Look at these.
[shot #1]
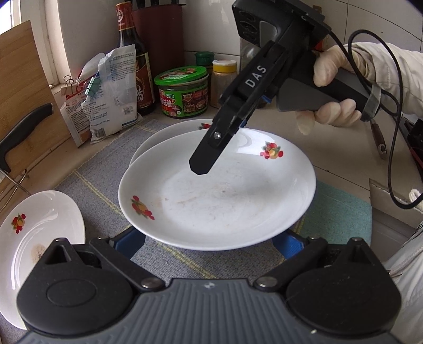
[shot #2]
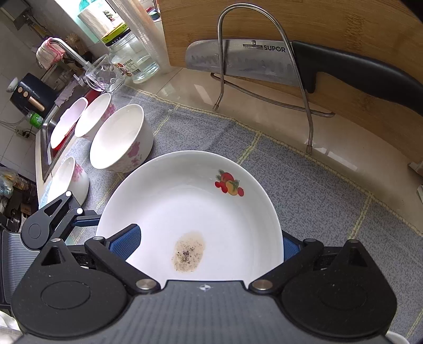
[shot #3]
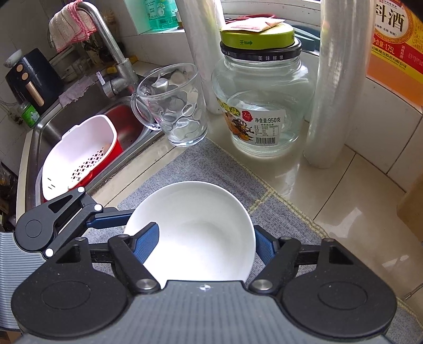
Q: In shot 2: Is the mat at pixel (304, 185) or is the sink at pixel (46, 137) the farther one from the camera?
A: The sink.
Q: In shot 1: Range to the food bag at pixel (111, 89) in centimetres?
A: 28.8 cm.
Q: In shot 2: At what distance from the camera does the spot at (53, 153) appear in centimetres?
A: 51.5 cm.
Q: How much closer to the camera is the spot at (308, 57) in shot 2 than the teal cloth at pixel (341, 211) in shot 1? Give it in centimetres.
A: 8.5 cm.
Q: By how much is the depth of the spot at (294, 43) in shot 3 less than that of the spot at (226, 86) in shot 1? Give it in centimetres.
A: 22.1 cm.
